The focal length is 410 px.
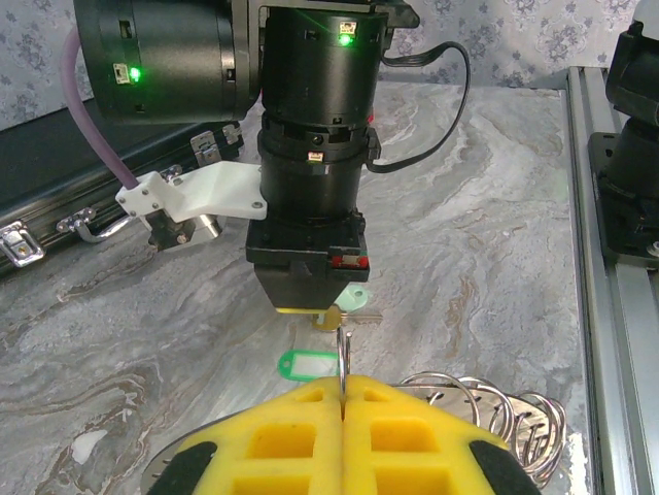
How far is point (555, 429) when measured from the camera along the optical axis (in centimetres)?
23.0

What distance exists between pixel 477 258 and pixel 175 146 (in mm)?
317

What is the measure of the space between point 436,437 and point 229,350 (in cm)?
25.5

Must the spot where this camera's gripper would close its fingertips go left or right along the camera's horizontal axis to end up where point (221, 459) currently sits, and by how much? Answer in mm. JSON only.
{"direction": "left", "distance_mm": 18}

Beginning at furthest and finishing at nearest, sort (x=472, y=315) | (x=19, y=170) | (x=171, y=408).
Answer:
(x=19, y=170), (x=472, y=315), (x=171, y=408)

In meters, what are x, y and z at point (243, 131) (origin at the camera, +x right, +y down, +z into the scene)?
(-0.123, -0.158, 0.546)

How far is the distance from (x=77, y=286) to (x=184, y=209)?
215mm

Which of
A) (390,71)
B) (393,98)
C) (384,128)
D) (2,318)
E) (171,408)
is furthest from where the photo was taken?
(390,71)

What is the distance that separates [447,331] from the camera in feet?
0.956

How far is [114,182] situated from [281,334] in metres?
0.235

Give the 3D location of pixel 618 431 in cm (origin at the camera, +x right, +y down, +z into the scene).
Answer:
(16.6, 10.7, 23.3)

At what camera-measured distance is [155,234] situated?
22.6 cm

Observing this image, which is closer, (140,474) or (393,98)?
(140,474)

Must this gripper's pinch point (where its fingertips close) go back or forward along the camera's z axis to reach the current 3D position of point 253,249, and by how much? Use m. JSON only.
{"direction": "forward", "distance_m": 0.112}

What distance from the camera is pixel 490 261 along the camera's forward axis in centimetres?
33.7

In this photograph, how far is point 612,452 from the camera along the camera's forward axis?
0.741 ft

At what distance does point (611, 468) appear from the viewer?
0.725 ft

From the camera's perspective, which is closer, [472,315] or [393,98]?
[472,315]

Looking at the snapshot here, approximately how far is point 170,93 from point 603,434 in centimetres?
29.1

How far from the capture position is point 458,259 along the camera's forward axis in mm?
341

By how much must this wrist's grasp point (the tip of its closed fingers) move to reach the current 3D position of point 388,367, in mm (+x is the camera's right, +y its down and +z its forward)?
(36, 47, 183)

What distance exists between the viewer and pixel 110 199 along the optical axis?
0.396 metres

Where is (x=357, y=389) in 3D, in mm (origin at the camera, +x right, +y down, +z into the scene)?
(5, 29, 82)

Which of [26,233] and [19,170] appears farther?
[19,170]

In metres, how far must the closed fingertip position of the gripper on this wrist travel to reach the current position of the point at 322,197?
0.137

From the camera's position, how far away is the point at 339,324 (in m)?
0.302

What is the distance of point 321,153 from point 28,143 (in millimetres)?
407
